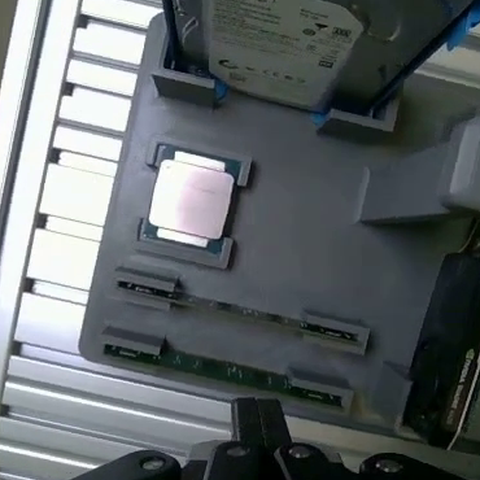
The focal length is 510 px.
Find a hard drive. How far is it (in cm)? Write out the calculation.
Pixel: (301, 31)
Edges: (177, 32), (443, 32)
Size in pixels = 443 − 177 = 266 px
Actual size ≈ 11.1 cm
Depth = focal length × actual size / size in pixels = 510 × 11.1 / 266 = 21.3 cm
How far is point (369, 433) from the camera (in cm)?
31.7
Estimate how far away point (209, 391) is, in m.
0.315
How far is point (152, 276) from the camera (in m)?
0.284
